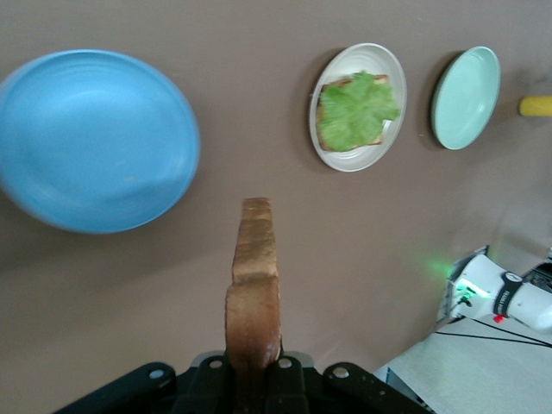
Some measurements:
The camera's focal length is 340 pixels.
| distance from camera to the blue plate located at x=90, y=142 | 36.9 centimetres |
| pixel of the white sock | no white sock in this image |
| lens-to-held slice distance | 12.7 centimetres |
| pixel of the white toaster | not visible |
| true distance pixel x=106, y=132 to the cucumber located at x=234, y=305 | not in the image |
